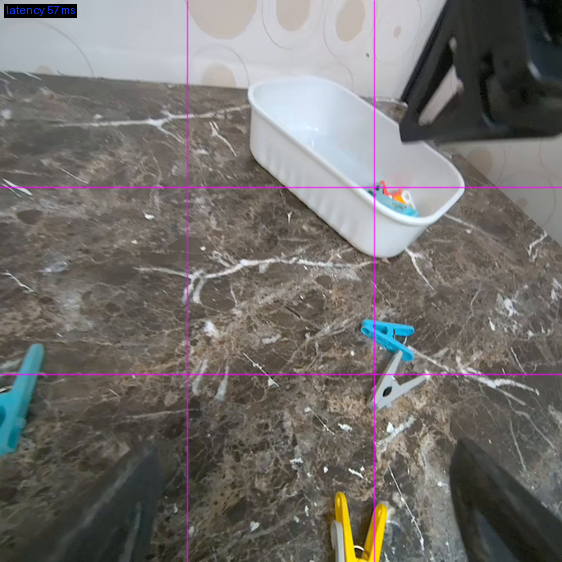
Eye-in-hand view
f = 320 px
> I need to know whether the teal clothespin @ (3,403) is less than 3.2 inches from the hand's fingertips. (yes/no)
no
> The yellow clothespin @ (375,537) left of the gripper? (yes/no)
no
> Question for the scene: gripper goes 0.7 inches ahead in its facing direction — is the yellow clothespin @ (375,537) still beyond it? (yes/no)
yes
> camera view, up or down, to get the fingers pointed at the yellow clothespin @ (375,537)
down
